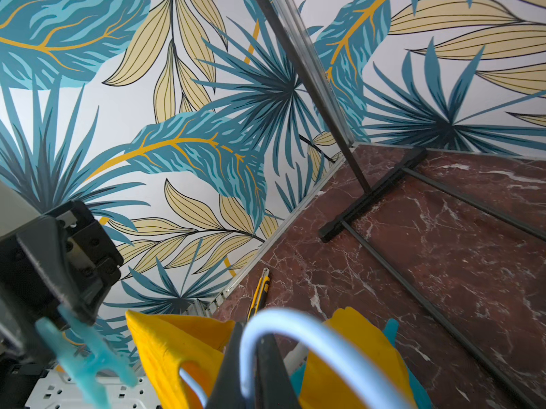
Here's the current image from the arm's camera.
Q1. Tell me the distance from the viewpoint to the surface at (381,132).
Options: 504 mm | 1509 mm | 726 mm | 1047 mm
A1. 726 mm

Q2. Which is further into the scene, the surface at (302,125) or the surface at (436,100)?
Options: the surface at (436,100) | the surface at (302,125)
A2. the surface at (302,125)

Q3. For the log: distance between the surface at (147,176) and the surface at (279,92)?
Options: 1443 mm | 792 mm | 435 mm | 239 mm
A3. 435 mm

